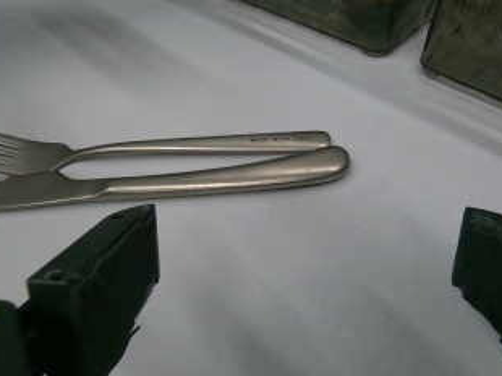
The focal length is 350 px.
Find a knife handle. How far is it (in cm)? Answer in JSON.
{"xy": [311, 167], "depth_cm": 15.3}
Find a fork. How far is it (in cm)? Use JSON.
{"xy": [13, 156], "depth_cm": 17.9}
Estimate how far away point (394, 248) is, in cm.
13.1
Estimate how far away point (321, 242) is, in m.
0.135
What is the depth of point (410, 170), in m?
0.153
